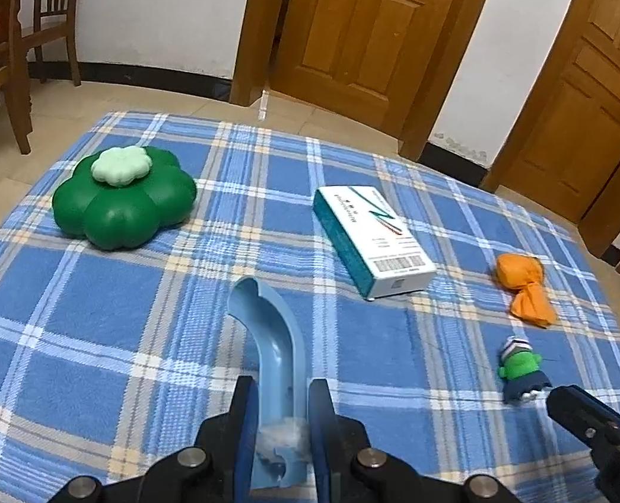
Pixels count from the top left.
camera distance: the surface at x=212, y=359 less than the surface at x=204, y=15? (Y/N)
Y.

Is the surface at x=298, y=372 further away from the camera than the surface at x=247, y=260? (Y/N)
N.

Now determine: the surface at x=155, y=210 or the surface at x=173, y=7, which is farther from the camera?
The surface at x=173, y=7 is further.

Give me the depth of the surface at x=260, y=87. Report lengths in cm.
Somewhere near 183.6 cm.

Based on this photo, what's the distance between the surface at x=173, y=7 and the surface at x=204, y=15, in cm?
Somewhere around 17.6 cm.

